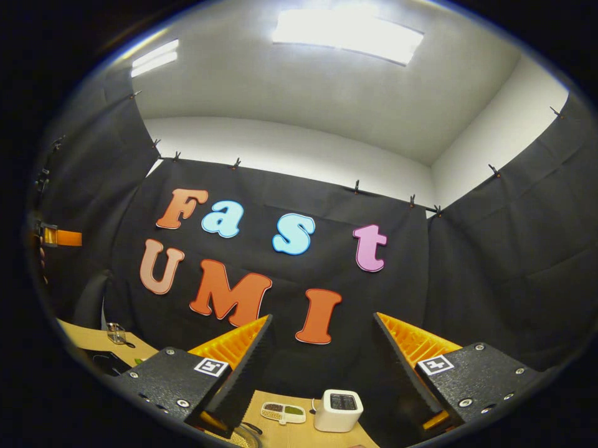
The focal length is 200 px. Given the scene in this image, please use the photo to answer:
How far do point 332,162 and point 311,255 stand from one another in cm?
173.1

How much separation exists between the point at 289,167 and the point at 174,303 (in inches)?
72.85

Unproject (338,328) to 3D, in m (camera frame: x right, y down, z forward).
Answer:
(0.161, 0.524, 0.759)

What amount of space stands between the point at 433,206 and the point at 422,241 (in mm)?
354

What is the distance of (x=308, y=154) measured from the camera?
2268mm

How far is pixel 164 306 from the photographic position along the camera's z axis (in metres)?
0.753

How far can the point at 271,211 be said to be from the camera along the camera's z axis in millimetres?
1040

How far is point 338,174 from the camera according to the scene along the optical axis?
2.204m

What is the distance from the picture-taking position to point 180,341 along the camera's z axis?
685 mm

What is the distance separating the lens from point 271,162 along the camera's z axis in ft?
6.974

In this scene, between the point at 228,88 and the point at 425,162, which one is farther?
the point at 425,162

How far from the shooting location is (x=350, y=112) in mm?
2137

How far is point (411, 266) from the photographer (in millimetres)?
850

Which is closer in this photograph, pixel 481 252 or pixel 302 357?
pixel 481 252

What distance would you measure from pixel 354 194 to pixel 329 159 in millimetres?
1331

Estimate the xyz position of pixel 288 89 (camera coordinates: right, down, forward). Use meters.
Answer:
(-0.198, -1.867, 1.945)

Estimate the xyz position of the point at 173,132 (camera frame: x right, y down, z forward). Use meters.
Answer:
(-1.821, -1.456, 2.133)

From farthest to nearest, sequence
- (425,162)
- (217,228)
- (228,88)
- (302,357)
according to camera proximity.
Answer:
1. (425,162)
2. (228,88)
3. (217,228)
4. (302,357)

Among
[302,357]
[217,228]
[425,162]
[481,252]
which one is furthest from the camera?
[425,162]

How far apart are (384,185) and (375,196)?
1275mm

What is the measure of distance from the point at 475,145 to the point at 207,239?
269.0 centimetres

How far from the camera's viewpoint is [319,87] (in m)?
1.849

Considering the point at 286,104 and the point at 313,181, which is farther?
the point at 286,104
